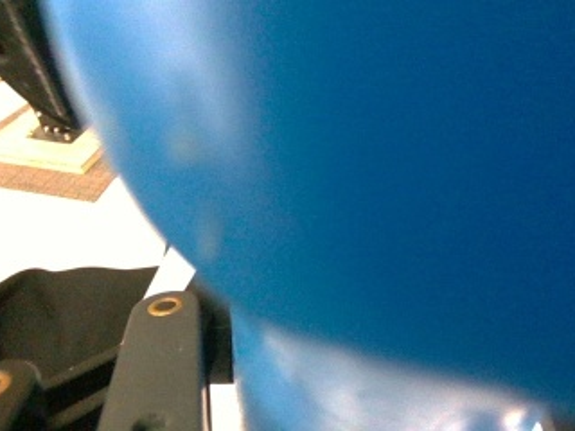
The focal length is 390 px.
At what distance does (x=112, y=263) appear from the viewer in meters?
1.040

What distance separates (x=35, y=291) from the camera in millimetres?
332

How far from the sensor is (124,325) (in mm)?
313

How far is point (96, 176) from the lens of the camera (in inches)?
50.78

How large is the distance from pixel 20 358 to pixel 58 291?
0.206ft

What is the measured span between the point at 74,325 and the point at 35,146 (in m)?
1.271

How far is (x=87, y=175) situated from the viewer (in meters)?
1.294

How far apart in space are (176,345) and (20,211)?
4.363ft

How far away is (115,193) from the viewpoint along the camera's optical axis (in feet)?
4.056

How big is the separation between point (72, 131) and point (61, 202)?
337 millimetres

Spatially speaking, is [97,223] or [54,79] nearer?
[54,79]

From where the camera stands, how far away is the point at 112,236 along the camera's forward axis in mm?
1109

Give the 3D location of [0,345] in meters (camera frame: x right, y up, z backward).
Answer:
(-0.200, -0.091, -0.288)

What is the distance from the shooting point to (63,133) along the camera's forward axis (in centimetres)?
140.1

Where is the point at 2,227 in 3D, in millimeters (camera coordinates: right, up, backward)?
(-782, -32, -1132)

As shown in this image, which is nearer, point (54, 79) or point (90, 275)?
point (54, 79)

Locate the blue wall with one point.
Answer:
(439,180)

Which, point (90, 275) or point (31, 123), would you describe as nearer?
point (90, 275)
